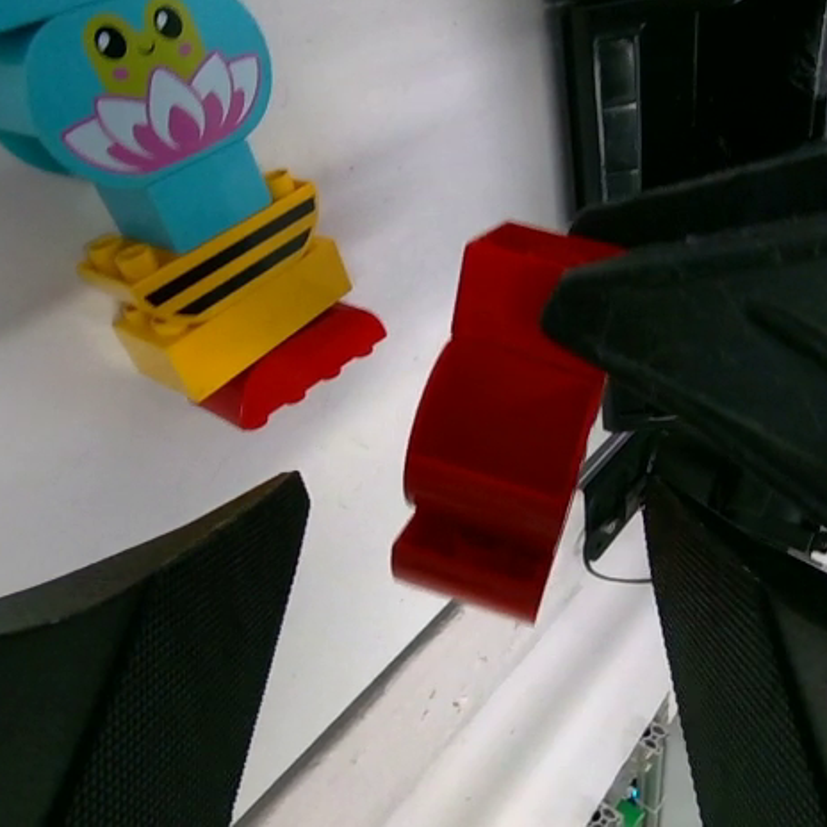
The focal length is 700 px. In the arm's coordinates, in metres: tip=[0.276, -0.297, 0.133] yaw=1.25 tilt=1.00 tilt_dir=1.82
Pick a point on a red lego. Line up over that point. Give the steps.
Red lego: pixel (507, 412)
Spot straight below the gripper: (227, 386)
Gap right in the picture ≈ -0.005 m, after correcting for the viewing angle (in raw pixels, the point is right of the landing spot)
Gap up in the picture ≈ 0.022 m, after correcting for the viewing angle (in raw pixels, the point is below the landing spot)
Picture right, in the arm's axes = (cos(yaw), sin(yaw)) = (cos(1.25), sin(1.25)) = (0.315, 0.949)
Picture up, in the arm's axes = (-sin(yaw), cos(yaw)) = (-0.949, 0.315)
Move = gap right × picture right + gap up × picture up = -0.005 × (0.315, 0.949) + 0.022 × (-0.949, 0.315) = (-0.022, 0.002) m
Target = tip + move = (0.276, -0.297) + (-0.022, 0.002) = (0.254, -0.295) m
Length of the move = √((-0.022)² + 0.002²) = 0.022 m
Lined up before the move (within 0.02 m)? 0.022 ≥ 0.02, so no
